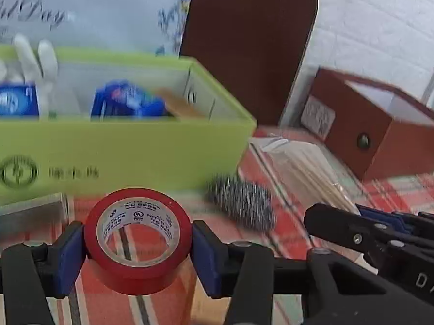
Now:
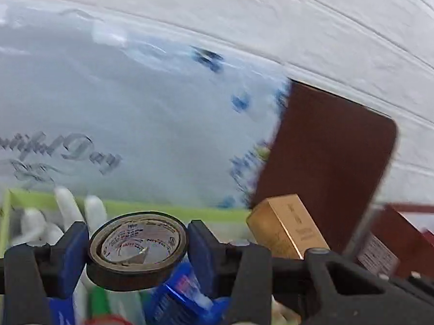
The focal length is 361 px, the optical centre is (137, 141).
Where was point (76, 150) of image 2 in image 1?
[29, 12]
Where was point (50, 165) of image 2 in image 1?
[9, 26]
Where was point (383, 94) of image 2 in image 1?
out of view
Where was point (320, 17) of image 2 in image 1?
out of view
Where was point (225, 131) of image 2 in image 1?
out of view
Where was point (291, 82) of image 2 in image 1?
out of view
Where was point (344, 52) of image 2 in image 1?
out of view
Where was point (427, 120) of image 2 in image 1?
out of view
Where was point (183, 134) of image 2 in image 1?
out of view
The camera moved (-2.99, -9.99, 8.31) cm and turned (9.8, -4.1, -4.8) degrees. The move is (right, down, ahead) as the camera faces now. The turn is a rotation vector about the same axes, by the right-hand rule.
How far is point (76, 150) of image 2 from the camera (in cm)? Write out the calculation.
Same point in image 1: (29, 12)
Lens distortion: too large to triangulate
Depth ≈ 33.5 cm
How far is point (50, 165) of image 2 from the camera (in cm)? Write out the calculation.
Same point in image 1: (9, 26)
Lens distortion: too large to triangulate
Depth ≈ 33.8 cm
